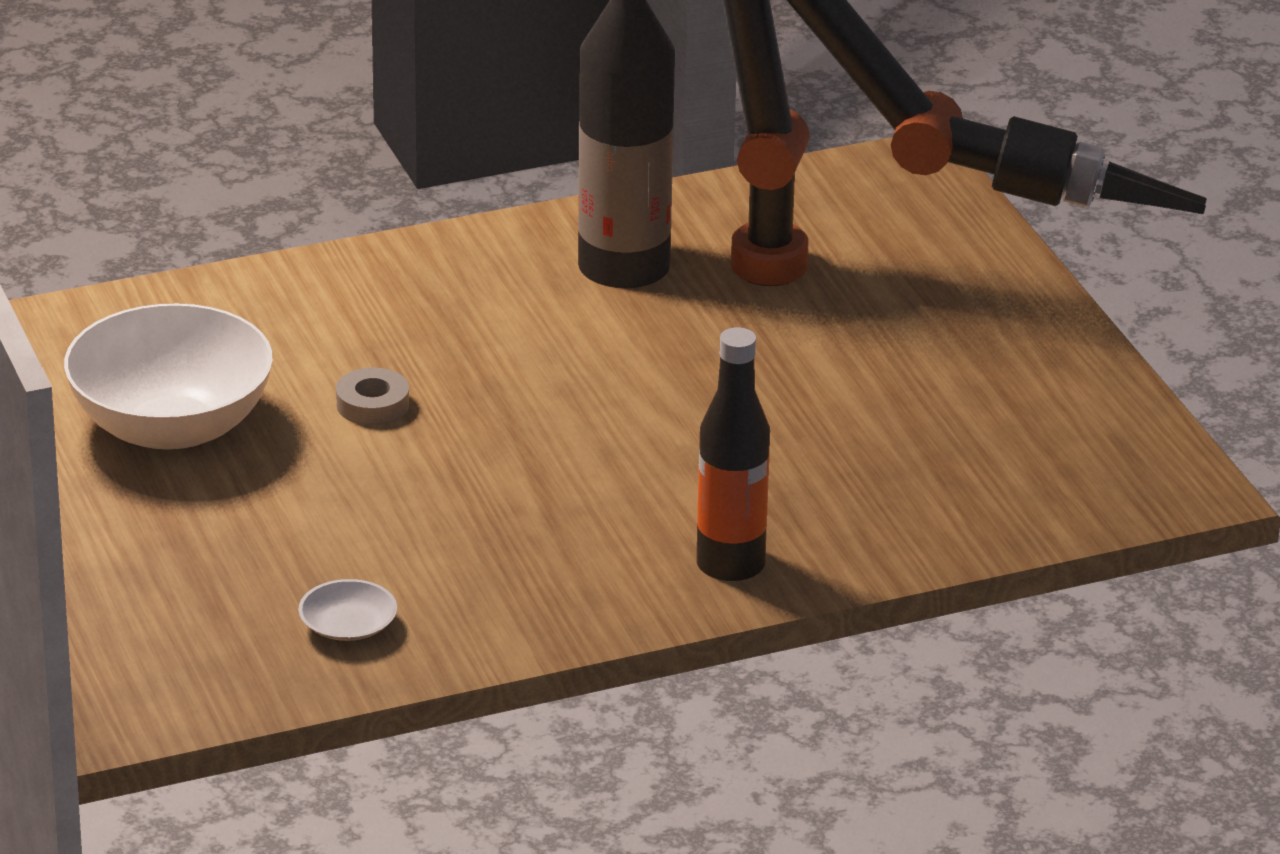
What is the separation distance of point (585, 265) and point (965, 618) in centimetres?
126.9

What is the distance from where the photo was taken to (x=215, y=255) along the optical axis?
20.457ft

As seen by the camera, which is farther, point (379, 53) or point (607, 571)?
point (379, 53)

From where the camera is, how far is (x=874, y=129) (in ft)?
21.44

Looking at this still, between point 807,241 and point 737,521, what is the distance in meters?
0.51

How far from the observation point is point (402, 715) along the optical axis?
3.91 m

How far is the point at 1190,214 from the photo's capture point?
636.0cm

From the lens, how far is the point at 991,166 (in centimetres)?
432.5

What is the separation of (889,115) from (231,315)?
0.63 meters

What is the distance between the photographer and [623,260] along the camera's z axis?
4.43 metres

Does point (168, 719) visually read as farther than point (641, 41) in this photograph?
No

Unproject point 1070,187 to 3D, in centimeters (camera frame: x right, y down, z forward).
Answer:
(39.3, -21.9, 430.4)

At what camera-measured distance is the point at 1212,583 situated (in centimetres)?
565.4

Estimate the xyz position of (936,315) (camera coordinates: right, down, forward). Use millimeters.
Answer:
(278, -105, 4419)

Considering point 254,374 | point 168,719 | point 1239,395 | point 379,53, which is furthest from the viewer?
point 379,53

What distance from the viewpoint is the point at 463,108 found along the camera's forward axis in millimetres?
6336

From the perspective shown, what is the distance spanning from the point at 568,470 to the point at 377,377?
21.2 cm
